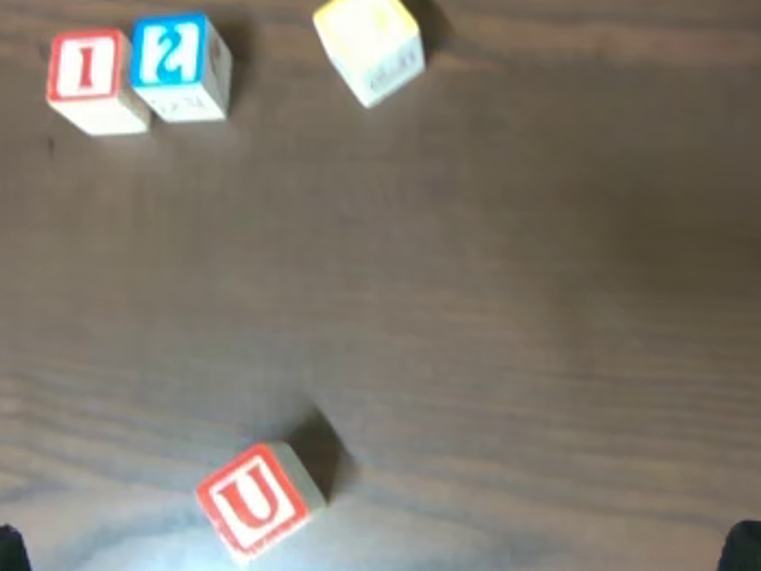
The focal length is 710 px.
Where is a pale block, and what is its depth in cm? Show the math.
Location: (92, 96)
Edges: (99, 29), (99, 134)
Size in the image = 134 - 29 = 105 px
Actual size ≈ 4.2 cm
Depth = focal length · actual size / size in the image = 710 · 4.2 / 105 = 28.4 cm
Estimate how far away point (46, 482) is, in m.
0.286
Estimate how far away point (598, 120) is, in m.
0.271
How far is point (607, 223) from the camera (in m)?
0.264
